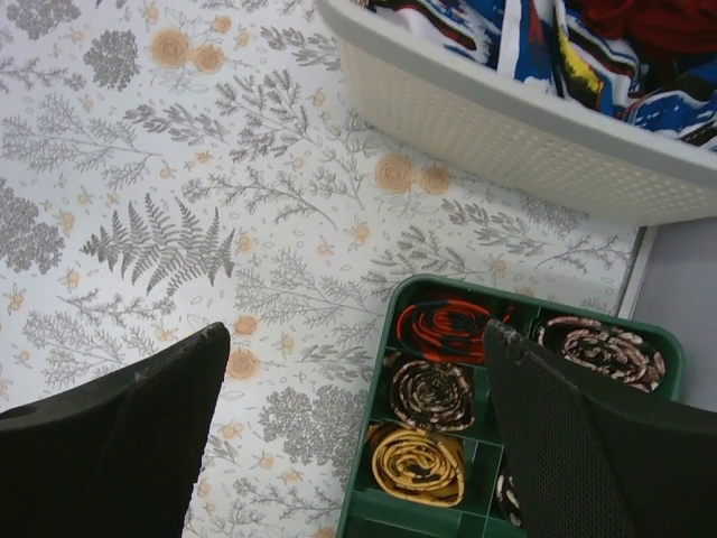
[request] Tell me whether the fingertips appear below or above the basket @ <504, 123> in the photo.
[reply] below
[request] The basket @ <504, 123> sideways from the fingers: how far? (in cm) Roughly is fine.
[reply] right: 9 cm
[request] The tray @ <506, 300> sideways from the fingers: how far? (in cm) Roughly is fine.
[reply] right: 12 cm
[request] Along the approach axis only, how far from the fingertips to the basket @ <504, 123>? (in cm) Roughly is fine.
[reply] 17 cm
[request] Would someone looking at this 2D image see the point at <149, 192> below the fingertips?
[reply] no
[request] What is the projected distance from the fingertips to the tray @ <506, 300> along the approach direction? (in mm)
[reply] 129 mm
